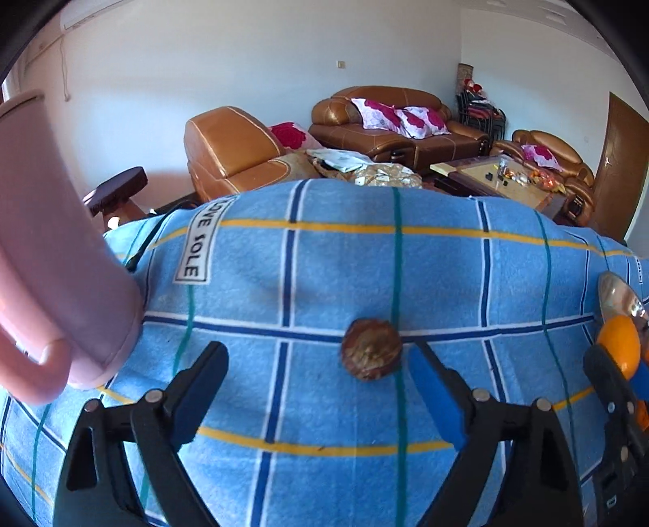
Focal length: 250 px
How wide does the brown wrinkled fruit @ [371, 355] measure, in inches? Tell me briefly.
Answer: For the brown wrinkled fruit @ [371, 355], the width is 1.5 in.
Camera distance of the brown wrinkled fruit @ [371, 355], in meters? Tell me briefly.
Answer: In this image, the depth of the brown wrinkled fruit @ [371, 355] is roughly 0.141 m.
